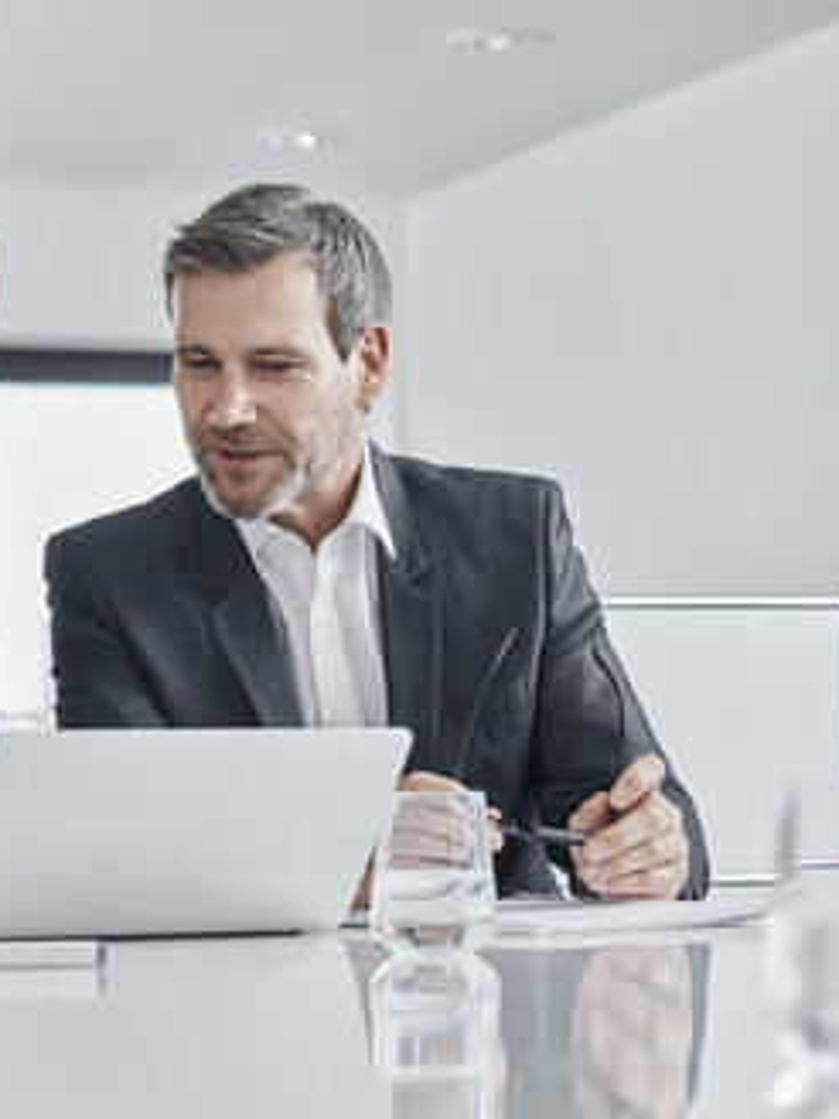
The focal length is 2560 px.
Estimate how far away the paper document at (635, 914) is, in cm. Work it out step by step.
Opposite edges: (495, 921), (770, 906)
Physical span ≈ 22.5 cm
Span in pixels = √((770 − 495)² + (921 − 906)²) = 275 px
Distance from the camera = focal length × physical span / span in pixels = 2560 × 22.5 / 275 = 209.5 cm
